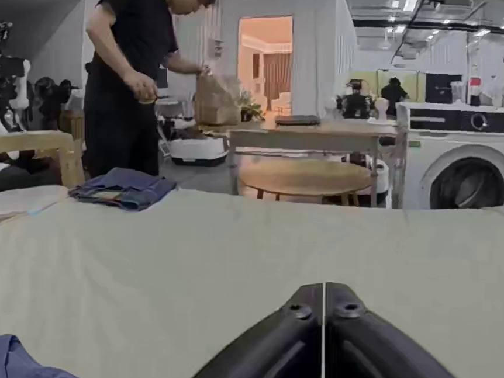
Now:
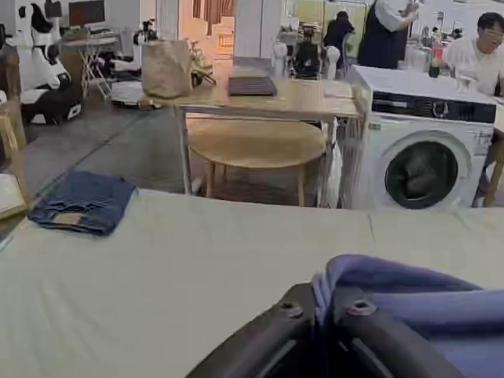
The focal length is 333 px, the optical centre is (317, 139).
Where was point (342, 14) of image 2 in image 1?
[394, 80]
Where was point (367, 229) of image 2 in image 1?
[402, 223]
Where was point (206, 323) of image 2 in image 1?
[215, 272]
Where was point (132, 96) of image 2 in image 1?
[190, 153]
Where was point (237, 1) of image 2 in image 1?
[292, 73]
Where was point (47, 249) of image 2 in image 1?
[82, 217]
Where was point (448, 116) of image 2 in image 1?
[487, 129]
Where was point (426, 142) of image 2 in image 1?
[469, 160]
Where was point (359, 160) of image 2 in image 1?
[403, 181]
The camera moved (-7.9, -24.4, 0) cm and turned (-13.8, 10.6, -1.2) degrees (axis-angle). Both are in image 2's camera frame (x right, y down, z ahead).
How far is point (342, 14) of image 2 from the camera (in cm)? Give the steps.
In image 1: (394, 80)
Lens distortion: too large to triangulate
Estimated depth ≈ 573.3 cm
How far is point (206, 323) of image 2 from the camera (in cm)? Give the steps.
In image 1: (215, 272)
Lens distortion: too large to triangulate
Estimated depth ≈ 54.0 cm
